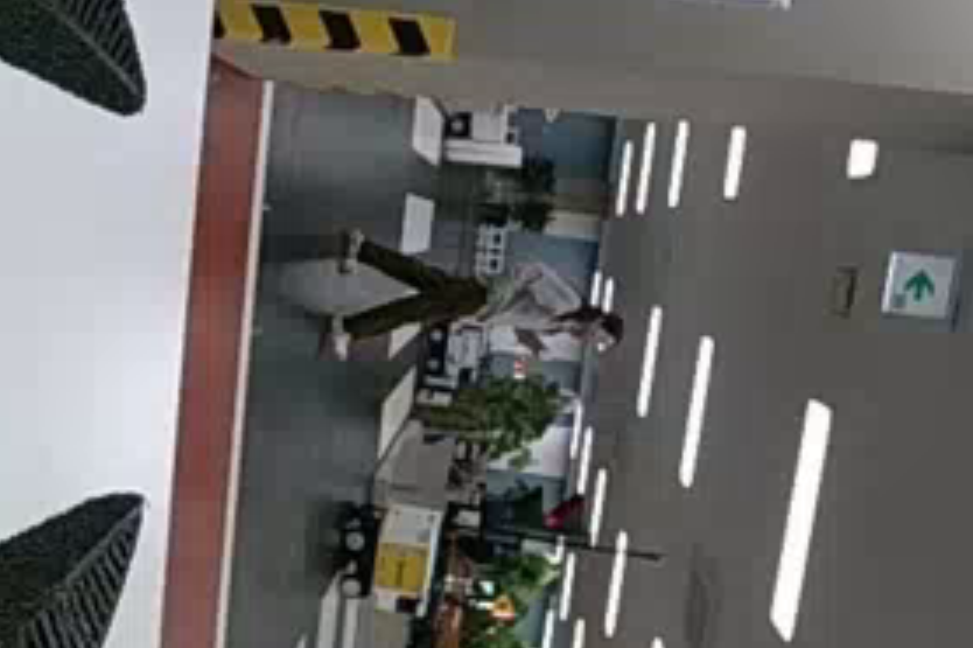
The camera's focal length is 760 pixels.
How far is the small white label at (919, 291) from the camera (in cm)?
277.9
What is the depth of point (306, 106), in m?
3.606
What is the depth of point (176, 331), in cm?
55.9
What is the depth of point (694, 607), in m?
5.649
